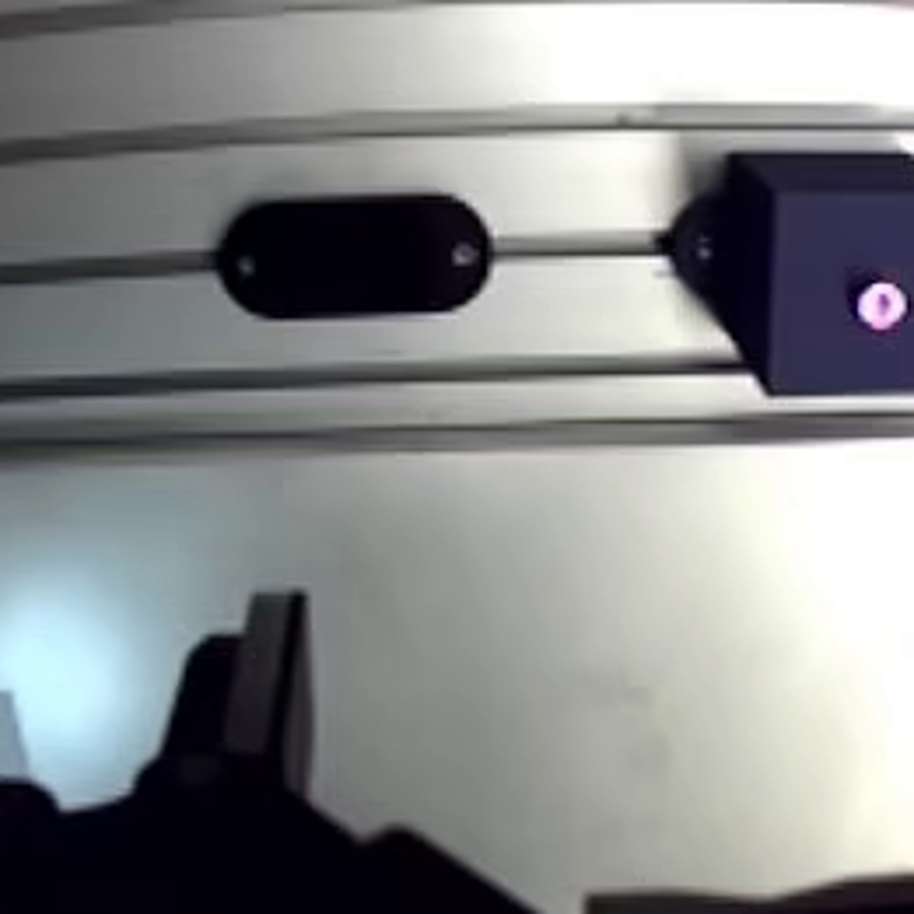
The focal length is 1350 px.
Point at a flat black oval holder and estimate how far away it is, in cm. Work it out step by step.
Location: (358, 250)
Edges: (211, 261), (491, 252)
Span in pixels = √((491 − 211)² + (261 − 252)²) = 280 px
Real span ≈ 10.6 cm
Depth = focal length × real span ÷ span in pixels = 1350 × 10.6 ÷ 280 = 51.1 cm
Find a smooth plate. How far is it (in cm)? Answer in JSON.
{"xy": [506, 544], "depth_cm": 56.1}
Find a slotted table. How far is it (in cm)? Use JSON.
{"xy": [152, 103], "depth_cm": 49.3}
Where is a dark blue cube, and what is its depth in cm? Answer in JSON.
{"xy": [852, 267], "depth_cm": 44.2}
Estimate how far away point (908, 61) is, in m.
0.48
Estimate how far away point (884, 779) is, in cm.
60.8
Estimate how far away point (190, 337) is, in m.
0.53
